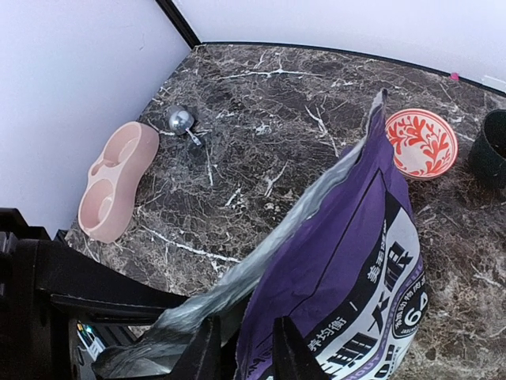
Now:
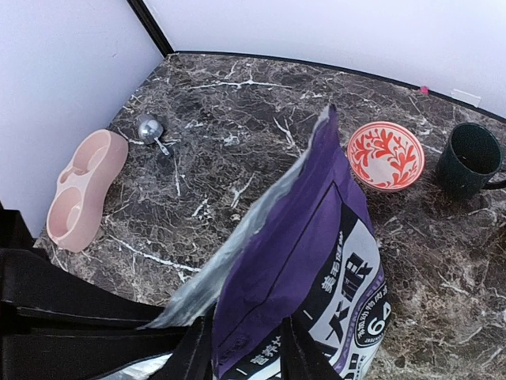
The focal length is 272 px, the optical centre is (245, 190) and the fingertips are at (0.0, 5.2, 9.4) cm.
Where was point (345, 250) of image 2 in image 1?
[388, 239]
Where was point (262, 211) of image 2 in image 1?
[316, 196]
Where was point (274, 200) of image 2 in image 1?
[329, 185]
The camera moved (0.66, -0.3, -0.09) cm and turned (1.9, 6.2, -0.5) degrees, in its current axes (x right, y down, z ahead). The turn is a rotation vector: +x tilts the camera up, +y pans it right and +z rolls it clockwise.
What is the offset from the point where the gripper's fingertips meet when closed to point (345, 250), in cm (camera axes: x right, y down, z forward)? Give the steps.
In image 1: (388, 239)
Lens distortion: too large to triangulate
Depth by eye ≈ 12.6 cm
Right of the camera ≈ 4.9 cm
Down from the camera ≈ 3.0 cm
From the fingertips = (right, down, depth) - fingertips = (4.9, 3.0, 12.6) - (0.0, 5.2, 9.4) = (4.9, -2.2, 3.2) cm
Would closing now pinch that exact spot? no
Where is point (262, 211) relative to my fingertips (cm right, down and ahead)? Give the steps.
In image 1: (316, 196)
Lens distortion: too large to triangulate
Depth by eye ≈ 8.7 cm
Right of the camera = (x - centre x) · depth / focal length = (262 - 245) · 8.7 / 272 = 0.5 cm
Down from the camera = (y - centre y) · depth / focal length = (211 - 190) · 8.7 / 272 = 0.7 cm
From the fingertips = (right, down, depth) - fingertips = (0.5, 0.7, 8.7) - (0.0, 5.2, 9.4) = (0.5, -4.5, -0.7) cm
Would closing now pinch that exact spot? no
